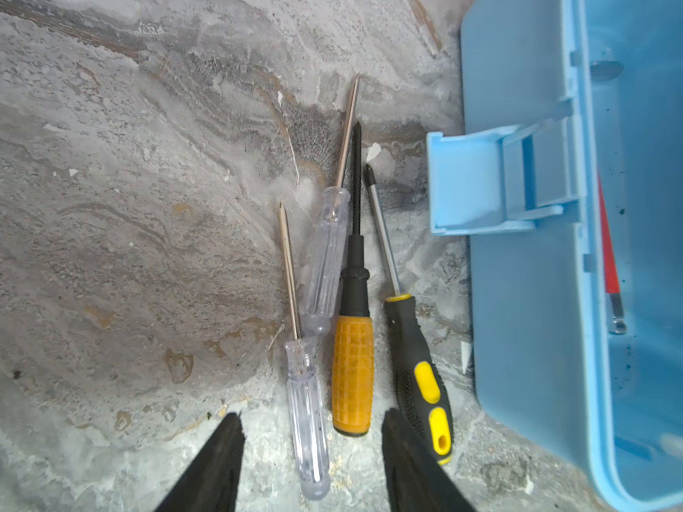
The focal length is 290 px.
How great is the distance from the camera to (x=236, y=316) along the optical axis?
146mm

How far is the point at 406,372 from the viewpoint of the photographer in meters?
0.159

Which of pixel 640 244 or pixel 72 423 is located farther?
pixel 640 244

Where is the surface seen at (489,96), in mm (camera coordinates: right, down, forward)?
(84, -86, 179)

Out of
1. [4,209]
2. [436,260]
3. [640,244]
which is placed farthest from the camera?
[640,244]

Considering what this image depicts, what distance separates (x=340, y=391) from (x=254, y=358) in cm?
4.8

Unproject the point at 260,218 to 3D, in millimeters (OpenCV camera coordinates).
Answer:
(-45, -19, 155)

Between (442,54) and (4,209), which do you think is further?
(442,54)

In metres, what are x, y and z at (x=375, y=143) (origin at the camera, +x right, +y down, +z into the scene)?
(0.020, -0.064, 0.182)

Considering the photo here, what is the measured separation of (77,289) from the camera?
0.123 m

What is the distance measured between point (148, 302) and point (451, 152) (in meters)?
0.170

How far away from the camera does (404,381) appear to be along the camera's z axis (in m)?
0.160

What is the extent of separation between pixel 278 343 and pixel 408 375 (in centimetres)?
7.2

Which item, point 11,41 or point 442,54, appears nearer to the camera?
point 11,41

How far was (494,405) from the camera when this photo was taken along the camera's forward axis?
0.567 feet

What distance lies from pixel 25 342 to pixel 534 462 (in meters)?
0.298

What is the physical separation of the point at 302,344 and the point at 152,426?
3.20 inches

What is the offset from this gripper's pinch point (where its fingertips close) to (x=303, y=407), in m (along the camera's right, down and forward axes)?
(-0.010, 0.023, 0.058)

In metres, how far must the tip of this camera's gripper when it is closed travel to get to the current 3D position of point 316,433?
0.071

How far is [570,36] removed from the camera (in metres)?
0.135

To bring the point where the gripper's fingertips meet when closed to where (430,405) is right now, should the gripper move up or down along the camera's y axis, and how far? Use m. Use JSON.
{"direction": "down", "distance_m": 0.019}

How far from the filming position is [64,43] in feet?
0.427

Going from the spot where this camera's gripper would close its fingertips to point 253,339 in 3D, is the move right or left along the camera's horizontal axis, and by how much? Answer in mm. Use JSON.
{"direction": "left", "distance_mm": 37}

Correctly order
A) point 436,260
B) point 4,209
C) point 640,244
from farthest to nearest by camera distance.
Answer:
point 640,244 → point 436,260 → point 4,209

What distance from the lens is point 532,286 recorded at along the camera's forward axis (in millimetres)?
149

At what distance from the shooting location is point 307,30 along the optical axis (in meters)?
0.173
